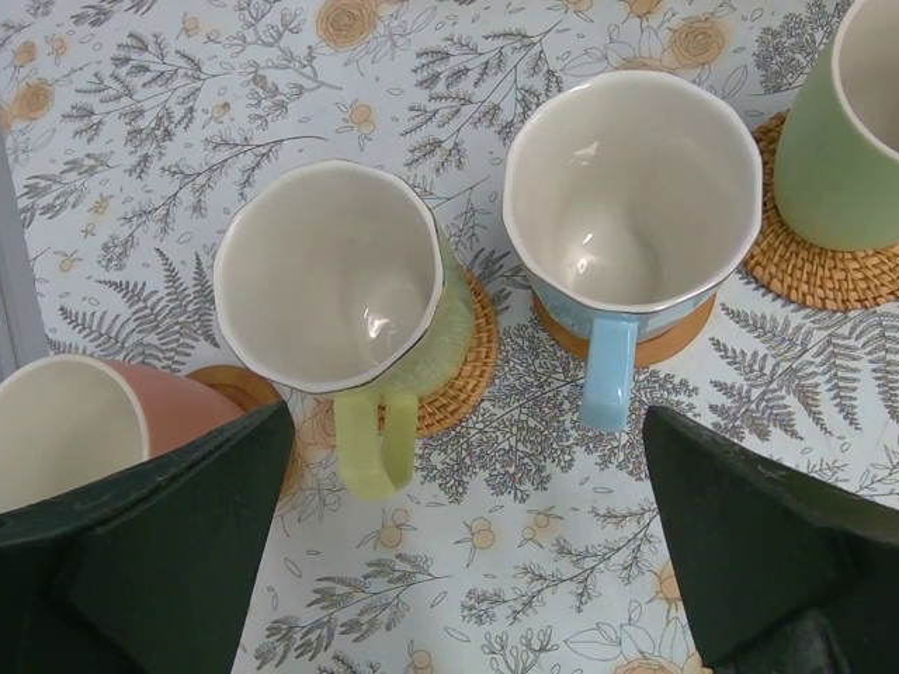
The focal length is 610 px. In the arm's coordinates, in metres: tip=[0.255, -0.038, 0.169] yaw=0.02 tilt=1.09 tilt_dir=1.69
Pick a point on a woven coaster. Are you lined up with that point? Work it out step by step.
Woven coaster: pixel (832, 280)
Where the gripper would land, going straight down: (528, 446)
Gap right in the image: about 0.147 m
Gap up in the image: about 0.076 m
Image right, in the arm's axes = (cos(yaw), sin(yaw)) = (cos(0.02), sin(0.02)) = (1.000, 0.020)
Image up, in the arm's axes = (-sin(yaw), cos(yaw)) = (-0.020, 1.000)
Move = gap right * image right + gap up * image up = 0.147 * (1.000, 0.020) + 0.076 * (-0.020, 1.000) = (0.145, 0.079) m
Goal = tip + move = (0.255, -0.038) + (0.145, 0.079) = (0.400, 0.041) m
Length of the move = sqrt(0.145^2 + 0.079^2) = 0.165 m
Lined up (within 0.02 m)? 0.165 >= 0.02, so no
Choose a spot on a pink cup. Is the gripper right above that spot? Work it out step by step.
Pink cup: pixel (83, 414)
Where the gripper would land, going straight down: (528, 446)
Gap right in the image: about -0.187 m
Gap up in the image: about 0.012 m
Image right, in the arm's axes = (cos(yaw), sin(yaw)) = (cos(0.02), sin(0.02)) = (1.000, 0.020)
Image up, in the arm's axes = (-sin(yaw), cos(yaw)) = (-0.020, 1.000)
Move = gap right * image right + gap up * image up = -0.187 * (1.000, 0.020) + 0.012 * (-0.020, 1.000) = (-0.187, 0.008) m
Goal = tip + move = (0.255, -0.038) + (-0.187, 0.008) = (0.068, -0.030) m
Length of the move = sqrt((-0.187)^2 + 0.008^2) = 0.187 m
Lined up (within 0.02 m)? 0.187 >= 0.02, so no
